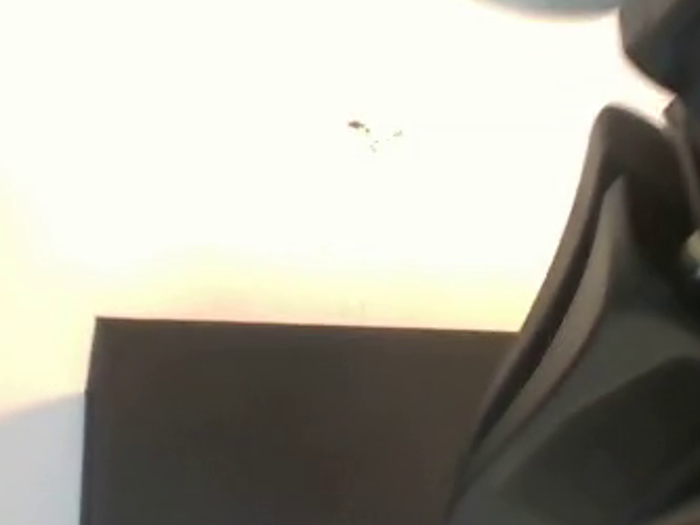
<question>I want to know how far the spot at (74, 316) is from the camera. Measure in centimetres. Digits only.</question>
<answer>32.1</answer>
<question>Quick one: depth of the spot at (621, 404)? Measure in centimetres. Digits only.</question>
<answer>19.0</answer>
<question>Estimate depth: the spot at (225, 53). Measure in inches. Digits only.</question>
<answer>14.9</answer>
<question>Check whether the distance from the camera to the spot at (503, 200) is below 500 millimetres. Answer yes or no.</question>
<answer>Yes</answer>
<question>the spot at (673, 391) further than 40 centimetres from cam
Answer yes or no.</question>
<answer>No</answer>
